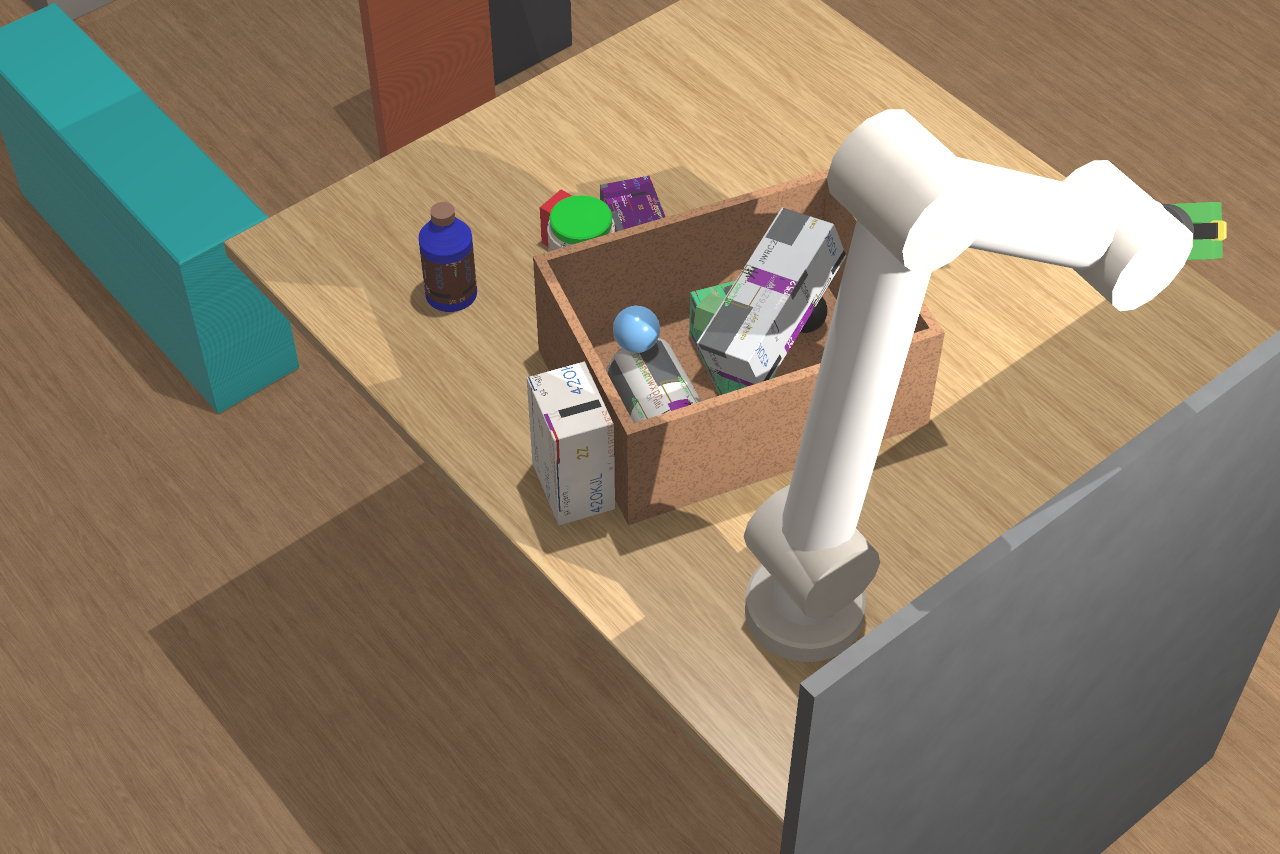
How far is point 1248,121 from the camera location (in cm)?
411.5

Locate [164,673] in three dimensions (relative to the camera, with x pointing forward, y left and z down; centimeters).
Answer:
(325.8, 78.8, 40.9)

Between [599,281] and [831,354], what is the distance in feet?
1.902

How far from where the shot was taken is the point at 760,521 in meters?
2.133

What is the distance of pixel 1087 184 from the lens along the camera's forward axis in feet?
6.269

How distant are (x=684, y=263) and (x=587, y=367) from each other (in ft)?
0.881

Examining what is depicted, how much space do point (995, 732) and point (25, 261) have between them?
2.360 m

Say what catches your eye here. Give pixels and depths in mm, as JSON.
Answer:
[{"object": "bottle", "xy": [447, 260], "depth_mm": 2468}]

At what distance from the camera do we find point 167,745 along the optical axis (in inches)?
124.87

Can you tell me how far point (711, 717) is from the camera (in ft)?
7.083

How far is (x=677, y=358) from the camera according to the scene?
2487mm

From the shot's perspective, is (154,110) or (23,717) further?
(154,110)

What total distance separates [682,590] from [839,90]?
89.8 cm

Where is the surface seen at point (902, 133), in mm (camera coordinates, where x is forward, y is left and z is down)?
(1756, -235, -262)

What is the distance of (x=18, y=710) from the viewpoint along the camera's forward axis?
10.541 feet

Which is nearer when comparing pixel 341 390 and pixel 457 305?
pixel 457 305

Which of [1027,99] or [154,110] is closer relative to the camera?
[154,110]

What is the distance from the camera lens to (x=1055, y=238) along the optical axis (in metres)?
1.844
